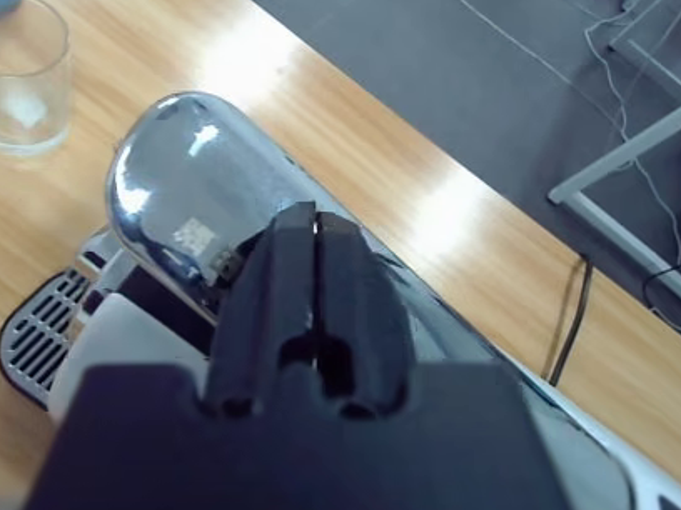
The camera's distance to the point at (70, 17) comes out to 0.384m.
The camera's distance to the point at (413, 34) comes out to 1.885m.
The distance from the point at (414, 167) to the point at (438, 164) is 0.031m.
Along the camera's viewing axis, the point at (414, 167) is 0.485m out.
The front-to-back separation from the point at (49, 347) back to the point at (478, 260) is 0.203m.
